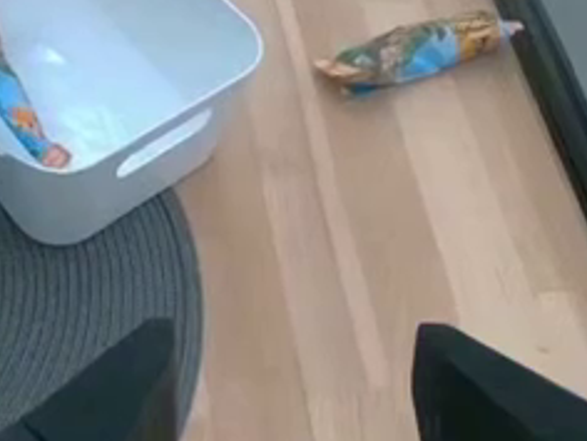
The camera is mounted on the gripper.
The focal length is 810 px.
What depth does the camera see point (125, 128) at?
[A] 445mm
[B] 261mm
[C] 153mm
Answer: [A] 445mm
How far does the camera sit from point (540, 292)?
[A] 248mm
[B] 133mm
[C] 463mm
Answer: [C] 463mm
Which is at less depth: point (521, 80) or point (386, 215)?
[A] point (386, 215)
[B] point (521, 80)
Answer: [A] point (386, 215)
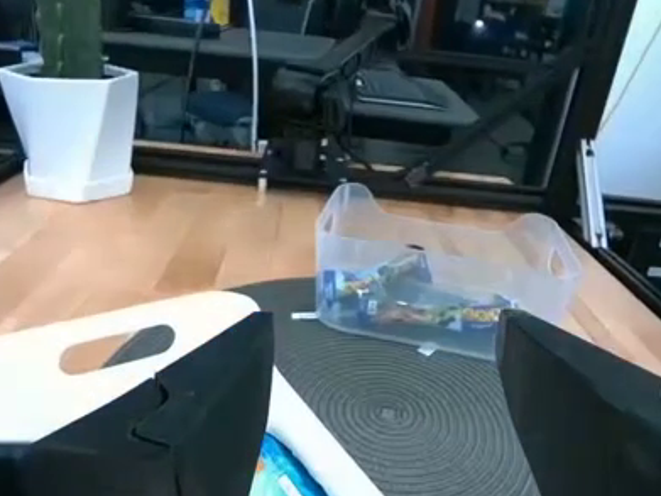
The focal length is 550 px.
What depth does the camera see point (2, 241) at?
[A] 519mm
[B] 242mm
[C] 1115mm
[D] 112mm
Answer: [A] 519mm
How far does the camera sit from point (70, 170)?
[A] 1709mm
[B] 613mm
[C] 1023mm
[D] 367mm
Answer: [B] 613mm
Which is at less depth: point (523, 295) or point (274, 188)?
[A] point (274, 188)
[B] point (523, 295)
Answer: [B] point (523, 295)
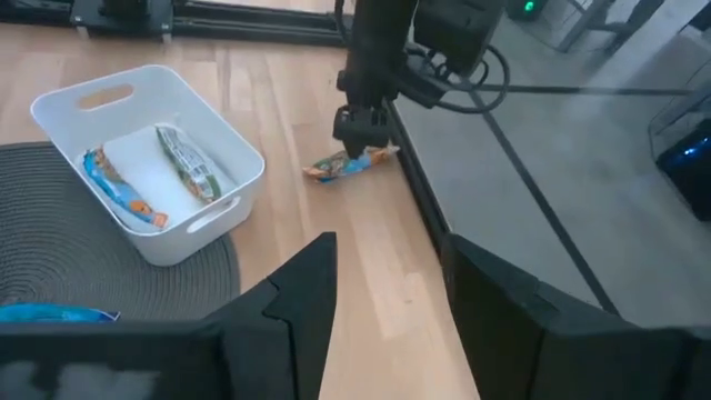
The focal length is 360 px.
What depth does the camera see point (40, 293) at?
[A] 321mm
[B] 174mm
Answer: [A] 321mm
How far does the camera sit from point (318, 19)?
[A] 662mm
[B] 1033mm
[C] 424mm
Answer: [A] 662mm
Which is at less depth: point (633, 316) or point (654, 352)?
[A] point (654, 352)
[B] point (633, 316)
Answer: [A] point (654, 352)
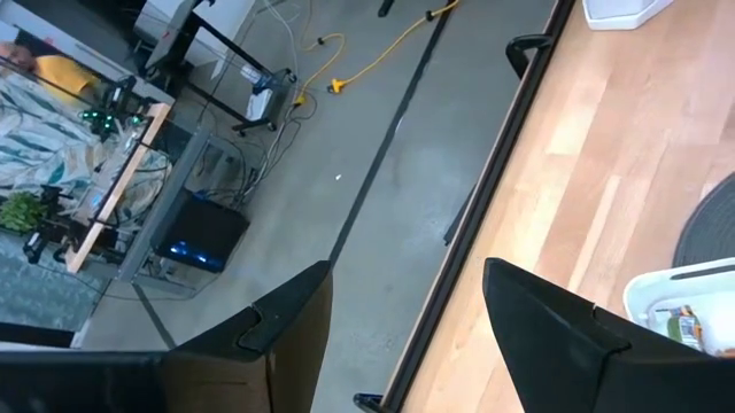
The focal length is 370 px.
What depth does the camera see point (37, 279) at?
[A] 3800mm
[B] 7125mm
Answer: [A] 3800mm
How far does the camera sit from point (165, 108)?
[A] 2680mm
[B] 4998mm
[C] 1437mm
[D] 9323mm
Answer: [A] 2680mm
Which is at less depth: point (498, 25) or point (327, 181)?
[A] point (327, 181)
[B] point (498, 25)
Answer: [B] point (498, 25)
